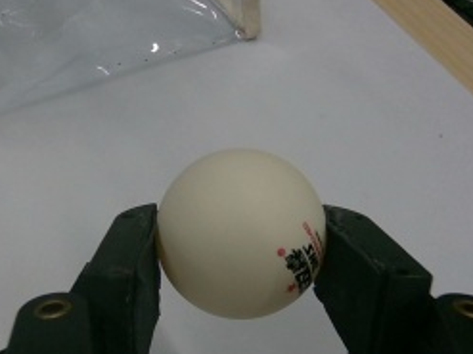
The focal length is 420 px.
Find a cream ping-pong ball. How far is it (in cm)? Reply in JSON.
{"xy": [240, 217], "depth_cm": 7.6}
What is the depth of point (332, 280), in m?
0.088
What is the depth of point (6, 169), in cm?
18.7
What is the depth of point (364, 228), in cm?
8.7
